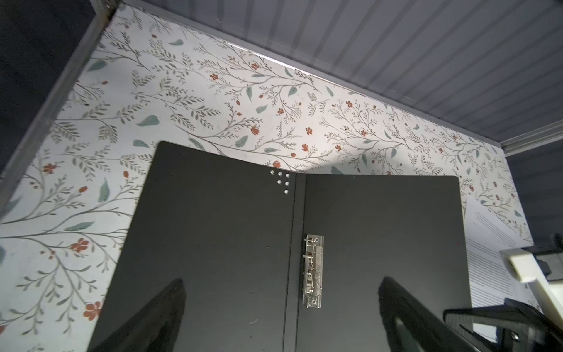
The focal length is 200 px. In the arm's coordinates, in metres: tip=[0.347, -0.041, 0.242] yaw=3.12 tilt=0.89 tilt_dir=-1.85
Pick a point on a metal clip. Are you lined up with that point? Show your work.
Metal clip: at (313, 241)
Where the gripper would land if lowered vertically: (233, 270)
Offset right in the image ~ 0.120 m
Offset up in the image ~ 0.040 m
Image right, in the arm's axes = (cos(yaw), sin(yaw)) = (cos(3.12), sin(3.12)) = (-1.000, 0.022)
Image up, in the arm's axes = (-sin(yaw), cos(yaw)) = (-0.022, -1.000)
Move = offset right * image right + offset up * image up = 0.120 * (-1.000, 0.022) + 0.040 * (-0.022, -1.000) = (-0.121, -0.037) m
Target = tip + move = (0.347, -0.041) + (-0.121, -0.037) = (0.226, -0.078) m
Length of the move = sqrt((-0.121)**2 + (-0.037)**2) = 0.127 m
Lined up (within 0.02 m)? 0.127 >= 0.02, so no
